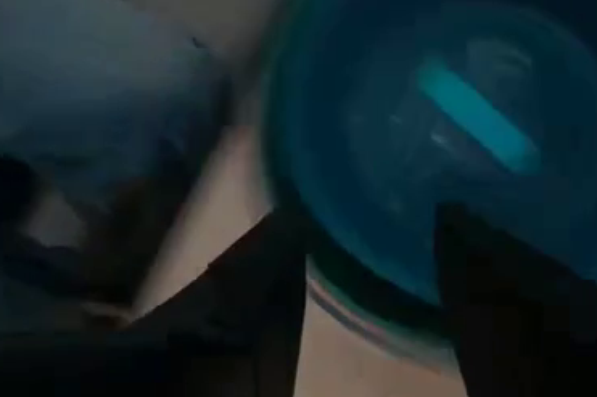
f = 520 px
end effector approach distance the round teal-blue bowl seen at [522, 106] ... 7.7 cm
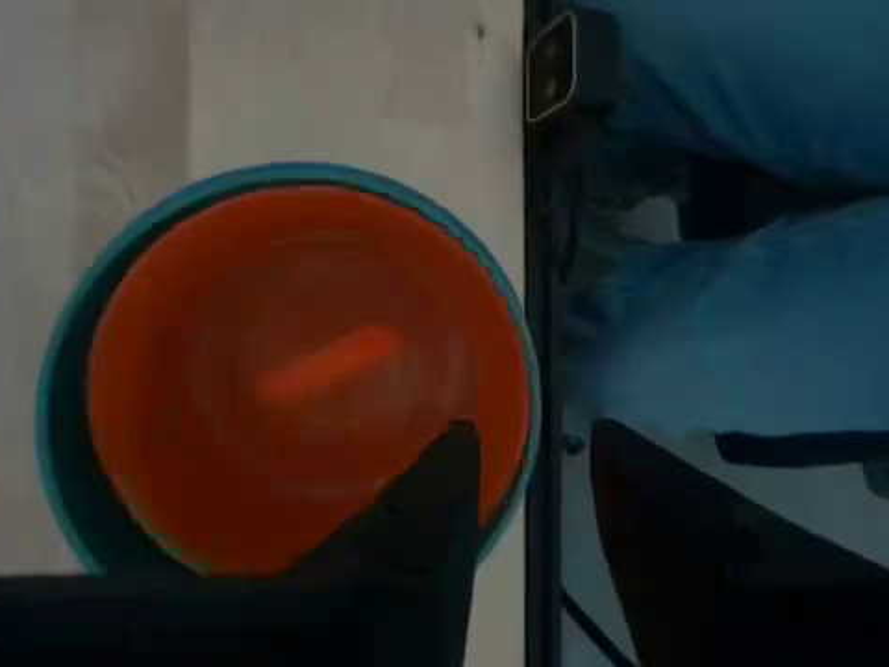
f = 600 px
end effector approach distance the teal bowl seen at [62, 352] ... 6.1 cm
